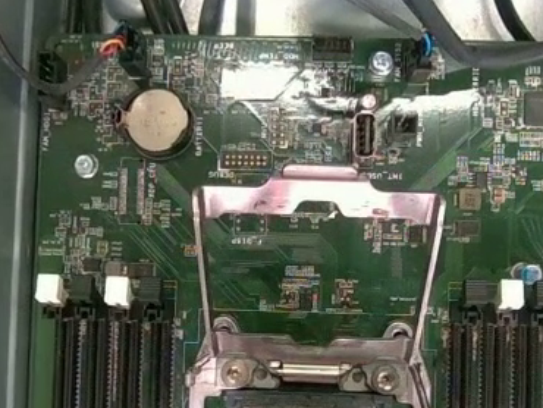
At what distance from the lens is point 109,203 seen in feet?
0.627

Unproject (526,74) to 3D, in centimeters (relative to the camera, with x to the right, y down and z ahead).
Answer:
(8.2, -4.2, 18.9)

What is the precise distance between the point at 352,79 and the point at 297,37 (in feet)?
0.075

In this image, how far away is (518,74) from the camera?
0.622ft

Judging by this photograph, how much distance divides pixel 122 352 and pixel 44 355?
25 millimetres

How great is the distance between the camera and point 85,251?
0.189 metres

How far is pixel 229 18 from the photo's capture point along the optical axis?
21.4cm

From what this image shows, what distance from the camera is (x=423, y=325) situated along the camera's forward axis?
0.180 m

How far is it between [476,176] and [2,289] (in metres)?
0.151

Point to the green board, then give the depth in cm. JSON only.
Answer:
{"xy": [517, 197], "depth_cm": 18.4}

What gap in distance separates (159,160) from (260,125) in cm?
3.5

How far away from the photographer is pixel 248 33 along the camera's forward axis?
212mm

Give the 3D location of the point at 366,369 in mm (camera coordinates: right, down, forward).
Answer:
(29, 50, 172)

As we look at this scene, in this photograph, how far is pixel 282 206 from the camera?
18.6cm

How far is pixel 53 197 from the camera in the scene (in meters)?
0.192
